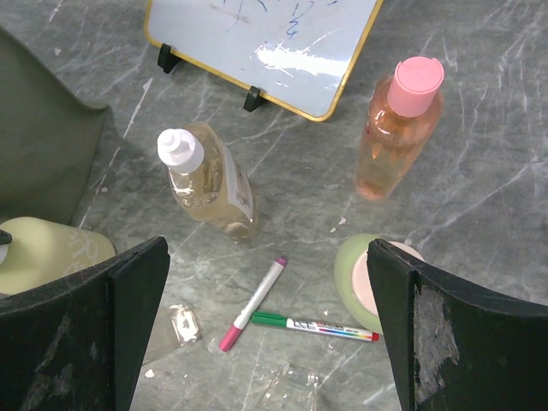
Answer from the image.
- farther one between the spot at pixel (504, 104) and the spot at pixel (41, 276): the spot at pixel (504, 104)
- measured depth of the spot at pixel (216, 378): 37.8 cm
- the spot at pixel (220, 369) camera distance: 38.0 cm
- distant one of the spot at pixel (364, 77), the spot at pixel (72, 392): the spot at pixel (364, 77)
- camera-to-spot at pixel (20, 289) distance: 31.6 cm
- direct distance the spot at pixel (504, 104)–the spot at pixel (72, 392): 49.3 cm
